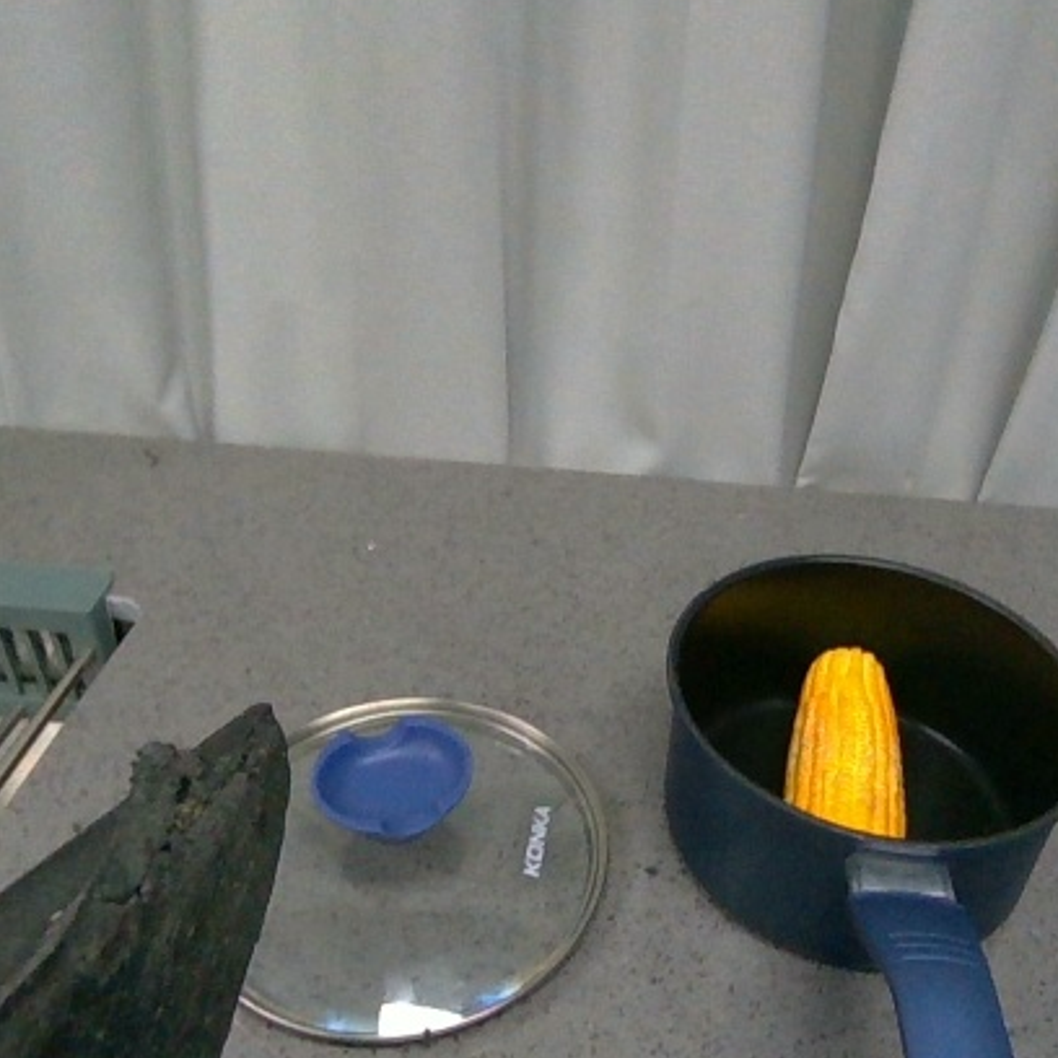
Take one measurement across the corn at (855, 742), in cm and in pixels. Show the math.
Actual span: about 4.3 cm
Edges: (792, 742), (898, 742)
Span in pixels = 898 - 792 = 106 px
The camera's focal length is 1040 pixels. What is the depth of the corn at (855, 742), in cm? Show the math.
Distance from the camera = focal length * actual span / span in pixels = 1040 * 4.3 / 106 = 42.2 cm
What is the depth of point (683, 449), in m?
0.697
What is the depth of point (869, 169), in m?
0.594
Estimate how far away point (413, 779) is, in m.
0.404
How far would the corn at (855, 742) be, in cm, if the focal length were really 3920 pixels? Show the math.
Distance from the camera = focal length * actual span / span in pixels = 3920 * 4.3 / 106 = 159.0 cm
